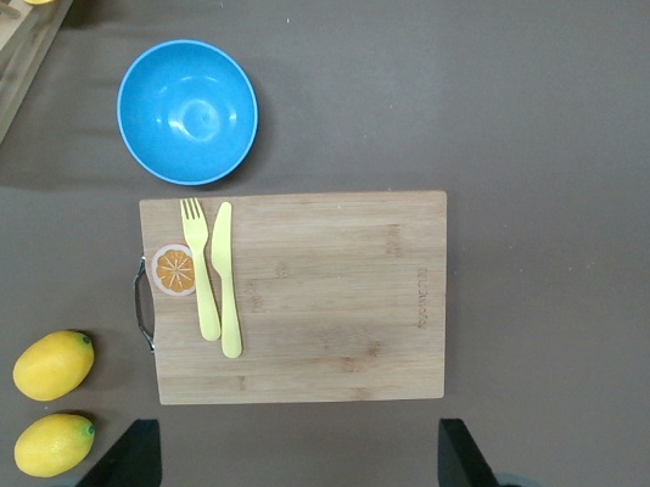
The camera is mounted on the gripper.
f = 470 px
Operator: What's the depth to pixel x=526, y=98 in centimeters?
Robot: about 49.8 centimetres
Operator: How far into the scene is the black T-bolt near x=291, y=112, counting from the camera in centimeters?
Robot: no black T-bolt visible
